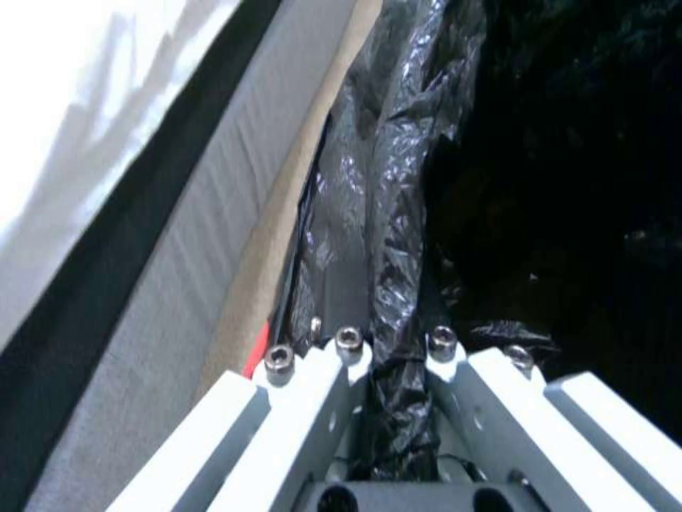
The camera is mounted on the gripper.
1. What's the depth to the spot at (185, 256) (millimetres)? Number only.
440
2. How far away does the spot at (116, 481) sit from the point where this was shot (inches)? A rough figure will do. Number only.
13
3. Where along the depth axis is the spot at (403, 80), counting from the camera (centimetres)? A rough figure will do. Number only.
11
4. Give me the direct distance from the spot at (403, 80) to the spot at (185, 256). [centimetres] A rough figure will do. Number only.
40
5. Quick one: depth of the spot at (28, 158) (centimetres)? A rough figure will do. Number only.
21
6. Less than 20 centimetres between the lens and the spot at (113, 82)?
no
